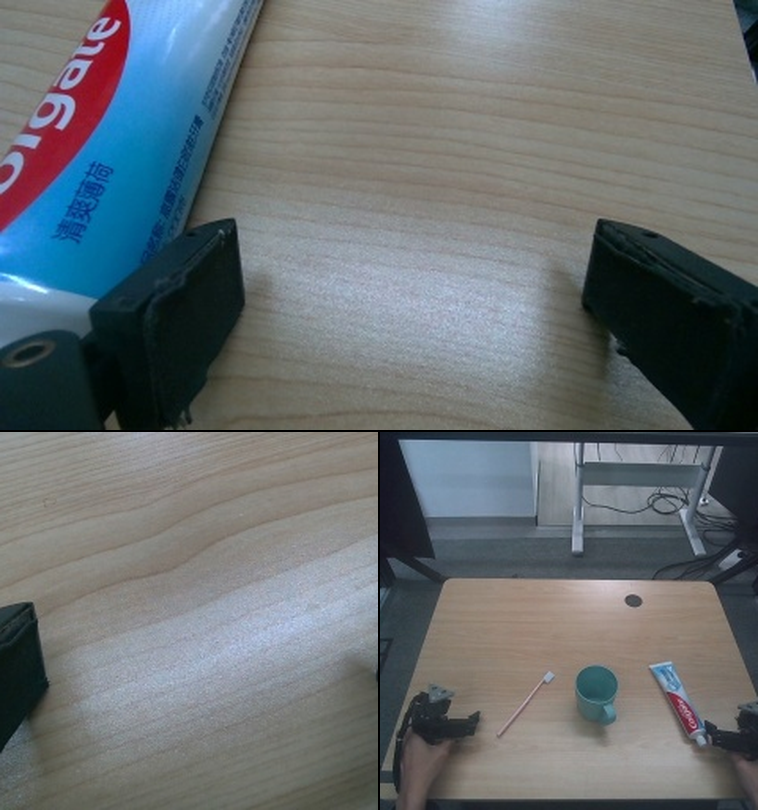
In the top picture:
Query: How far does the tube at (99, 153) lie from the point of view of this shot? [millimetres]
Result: 83 millimetres.
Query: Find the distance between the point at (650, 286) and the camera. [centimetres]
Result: 6.9 centimetres.
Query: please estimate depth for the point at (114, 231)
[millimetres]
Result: 79 millimetres.
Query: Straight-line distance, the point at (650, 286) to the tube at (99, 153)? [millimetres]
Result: 112 millimetres.
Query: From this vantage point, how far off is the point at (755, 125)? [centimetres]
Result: 13.1 centimetres.
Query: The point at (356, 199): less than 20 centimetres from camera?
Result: Yep.
